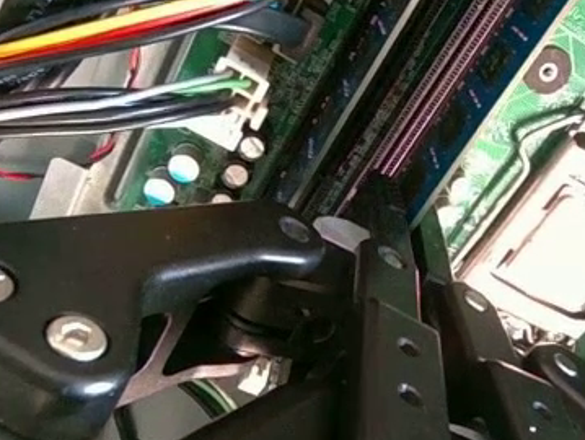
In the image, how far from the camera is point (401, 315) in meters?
0.10

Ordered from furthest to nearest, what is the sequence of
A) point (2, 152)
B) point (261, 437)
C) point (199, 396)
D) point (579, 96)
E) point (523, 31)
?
point (199, 396) > point (2, 152) > point (579, 96) > point (523, 31) > point (261, 437)

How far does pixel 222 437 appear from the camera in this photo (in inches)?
2.98

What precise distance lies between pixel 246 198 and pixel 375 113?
0.04 metres

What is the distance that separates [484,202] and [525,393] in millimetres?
89

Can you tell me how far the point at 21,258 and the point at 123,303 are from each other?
1.4cm

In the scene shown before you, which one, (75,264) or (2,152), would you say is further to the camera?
(2,152)

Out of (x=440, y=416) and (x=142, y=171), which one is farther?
(x=142, y=171)

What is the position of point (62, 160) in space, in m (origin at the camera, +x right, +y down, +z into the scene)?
(-0.062, -0.016, 0.182)

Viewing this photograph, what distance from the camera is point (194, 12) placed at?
11.2cm

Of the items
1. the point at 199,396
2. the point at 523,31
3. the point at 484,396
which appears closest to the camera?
the point at 484,396

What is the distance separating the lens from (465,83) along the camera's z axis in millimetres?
153

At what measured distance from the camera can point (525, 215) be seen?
6.84 inches

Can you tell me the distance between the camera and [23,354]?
2.77 inches

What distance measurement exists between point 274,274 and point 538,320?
113 millimetres

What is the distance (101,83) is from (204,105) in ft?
0.18

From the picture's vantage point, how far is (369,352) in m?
0.09

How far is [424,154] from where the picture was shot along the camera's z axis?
16.0cm

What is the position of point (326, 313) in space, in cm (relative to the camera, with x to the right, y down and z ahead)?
(0.6, 1.7, 11.3)

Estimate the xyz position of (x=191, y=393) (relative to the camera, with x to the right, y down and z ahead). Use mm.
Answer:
(-33, 58, 214)

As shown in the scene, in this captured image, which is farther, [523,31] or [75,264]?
[523,31]

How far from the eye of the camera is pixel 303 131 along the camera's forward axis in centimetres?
16.1
